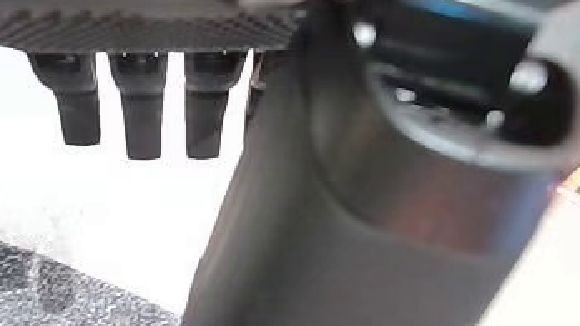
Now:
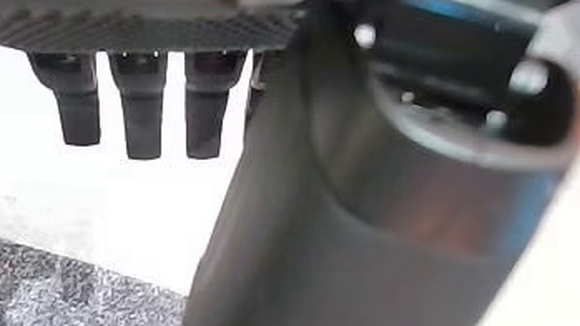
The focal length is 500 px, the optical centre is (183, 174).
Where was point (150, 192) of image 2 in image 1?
[182, 226]
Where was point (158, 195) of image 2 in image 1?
[189, 230]
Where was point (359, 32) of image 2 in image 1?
on the gripper
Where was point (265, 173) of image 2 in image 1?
on the gripper
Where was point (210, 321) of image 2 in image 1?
on the gripper
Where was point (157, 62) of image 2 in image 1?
on the gripper
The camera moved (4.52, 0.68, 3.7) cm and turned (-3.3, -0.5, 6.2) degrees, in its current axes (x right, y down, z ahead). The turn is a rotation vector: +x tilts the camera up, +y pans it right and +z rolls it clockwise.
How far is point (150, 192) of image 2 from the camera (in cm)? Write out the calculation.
In image 1: (182, 226)
Lens distortion: small
Corrected for the turn = (182, 226) rotated by (3.3, 0.5, -6.2) degrees = (190, 197)
Parallax in x = 190 − 150 = 40 px
Pixels from centre = 190 − 183 = 7 px
Depth = (focal length × move right − pixels from centre × move ahead) ÷ parallax = (500 × 4.52 − 7 × 3.7) ÷ 40 = (2260 − 25.9) ÷ 40 = 2234.1 ÷ 40 = 55.9 cm
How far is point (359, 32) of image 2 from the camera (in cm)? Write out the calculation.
In image 1: it moves with the camera, so can't triangulate
Estimated depth ≈ 5.2 cm
